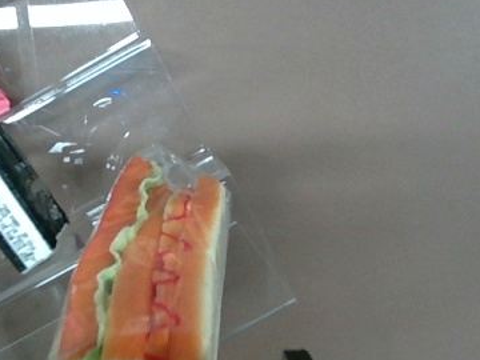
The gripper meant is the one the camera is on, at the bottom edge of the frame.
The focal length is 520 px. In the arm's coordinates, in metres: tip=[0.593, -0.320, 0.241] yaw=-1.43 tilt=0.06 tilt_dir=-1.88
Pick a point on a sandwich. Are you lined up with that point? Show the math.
Sandwich: pixel (144, 314)
Going straight down, the gripper lands at: (136, 355)
Gap right in the picture ~ 0.002 m
Gap up in the picture ~ 0.010 m
Picture right, in the arm's axes = (cos(yaw), sin(yaw)) = (cos(-1.43), sin(-1.43)) = (0.140, -0.990)
Picture up, in the arm's axes = (-sin(yaw), cos(yaw)) = (0.990, 0.140)
Move = gap right * picture right + gap up * picture up = 0.002 * (0.140, -0.990) + 0.010 * (0.990, 0.140) = (0.010, -0.001) m
Goal = tip + move = (0.593, -0.320) + (0.010, -0.001) = (0.603, -0.321) m
Length of the move = sqrt(0.010**2 + (-0.001)**2) = 0.010 m
Lined up (within 0.02 m)? 0.010 < 0.02, so yes
